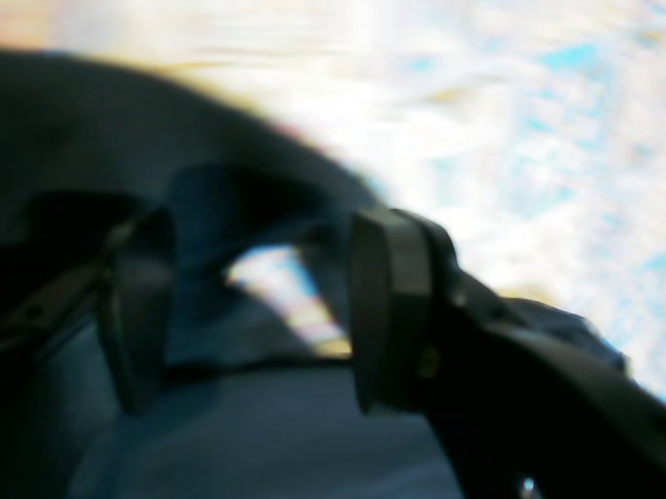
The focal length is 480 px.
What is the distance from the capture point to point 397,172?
0.635ft

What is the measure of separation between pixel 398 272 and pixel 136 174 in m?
0.07

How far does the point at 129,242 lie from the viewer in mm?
89

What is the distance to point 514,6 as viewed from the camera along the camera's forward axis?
217 mm

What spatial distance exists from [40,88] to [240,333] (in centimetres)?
8.9

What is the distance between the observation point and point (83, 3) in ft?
0.36

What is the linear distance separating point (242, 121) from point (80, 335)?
0.08 meters

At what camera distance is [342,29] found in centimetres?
16.1

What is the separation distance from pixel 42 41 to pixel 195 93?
1.48 inches

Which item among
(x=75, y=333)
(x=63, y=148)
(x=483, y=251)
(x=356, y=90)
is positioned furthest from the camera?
(x=483, y=251)

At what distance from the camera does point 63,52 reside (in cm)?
10.6

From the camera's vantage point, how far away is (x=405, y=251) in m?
0.09

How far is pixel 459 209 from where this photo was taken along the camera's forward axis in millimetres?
225

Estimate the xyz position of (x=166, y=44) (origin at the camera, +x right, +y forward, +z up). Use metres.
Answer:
(-0.044, 0.125, 0.054)

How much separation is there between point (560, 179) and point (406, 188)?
0.12 m

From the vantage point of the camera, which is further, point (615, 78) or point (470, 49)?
point (615, 78)

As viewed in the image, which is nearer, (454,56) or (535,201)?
(454,56)

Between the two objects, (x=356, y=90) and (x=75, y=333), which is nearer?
(x=75, y=333)

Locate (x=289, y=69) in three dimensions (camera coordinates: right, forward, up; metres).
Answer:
(-0.014, 0.152, 0.056)

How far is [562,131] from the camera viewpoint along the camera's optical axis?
0.27 meters

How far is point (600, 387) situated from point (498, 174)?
18.6cm

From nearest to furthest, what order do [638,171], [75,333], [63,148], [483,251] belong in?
[75,333], [63,148], [483,251], [638,171]

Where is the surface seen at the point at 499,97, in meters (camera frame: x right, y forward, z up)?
(0.072, 0.225, 0.067)
